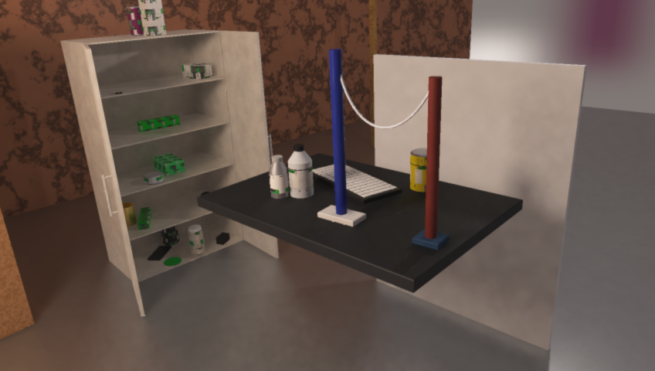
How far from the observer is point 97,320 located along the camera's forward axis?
210.4 centimetres

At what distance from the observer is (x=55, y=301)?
2.250 m

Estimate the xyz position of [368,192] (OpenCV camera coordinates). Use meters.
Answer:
(0.110, 0.020, 1.395)

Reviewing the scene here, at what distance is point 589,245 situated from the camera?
250.6cm

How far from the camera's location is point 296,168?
1.393 metres

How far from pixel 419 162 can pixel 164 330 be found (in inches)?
49.74

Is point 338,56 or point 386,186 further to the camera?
point 386,186

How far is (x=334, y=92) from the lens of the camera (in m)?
1.161

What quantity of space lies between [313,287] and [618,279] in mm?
1318

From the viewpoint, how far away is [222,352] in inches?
74.01

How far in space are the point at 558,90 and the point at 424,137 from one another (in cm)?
50.8

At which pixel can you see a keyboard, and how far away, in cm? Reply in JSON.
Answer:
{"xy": [358, 184], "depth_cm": 145.6}

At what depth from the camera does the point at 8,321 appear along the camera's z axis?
2.015 metres

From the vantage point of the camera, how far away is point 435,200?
1.094 meters

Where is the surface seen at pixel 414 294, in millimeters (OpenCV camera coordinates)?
(366, 457, 2161)

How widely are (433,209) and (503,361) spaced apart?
0.945 m

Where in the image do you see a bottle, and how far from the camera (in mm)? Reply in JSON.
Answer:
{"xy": [278, 178], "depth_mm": 1406}

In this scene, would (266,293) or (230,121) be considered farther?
(230,121)

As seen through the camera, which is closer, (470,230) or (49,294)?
(470,230)
